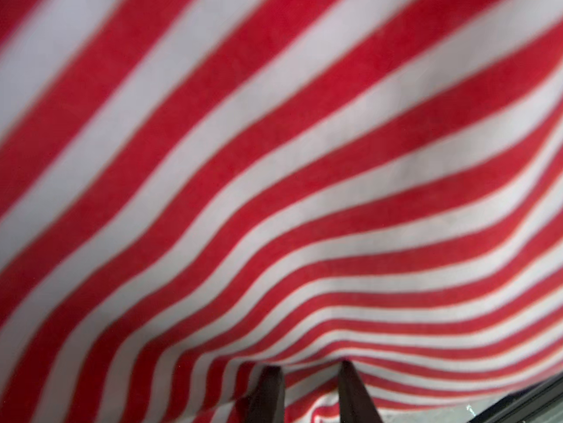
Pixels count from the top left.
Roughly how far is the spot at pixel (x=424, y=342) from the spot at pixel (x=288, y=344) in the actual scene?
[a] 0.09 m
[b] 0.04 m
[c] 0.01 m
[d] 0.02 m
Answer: [b] 0.04 m
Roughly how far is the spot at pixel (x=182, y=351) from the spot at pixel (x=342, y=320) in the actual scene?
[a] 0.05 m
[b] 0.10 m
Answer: [a] 0.05 m
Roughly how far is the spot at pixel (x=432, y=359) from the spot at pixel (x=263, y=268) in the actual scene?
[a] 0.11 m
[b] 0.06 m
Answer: [b] 0.06 m
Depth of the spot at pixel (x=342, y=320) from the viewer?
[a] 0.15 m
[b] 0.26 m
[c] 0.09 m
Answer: [c] 0.09 m
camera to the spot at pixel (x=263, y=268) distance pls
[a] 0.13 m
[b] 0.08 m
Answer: [b] 0.08 m
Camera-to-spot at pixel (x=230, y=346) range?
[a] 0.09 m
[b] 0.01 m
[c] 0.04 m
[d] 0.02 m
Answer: [a] 0.09 m
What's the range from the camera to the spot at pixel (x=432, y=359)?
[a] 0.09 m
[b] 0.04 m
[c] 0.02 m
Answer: [a] 0.09 m
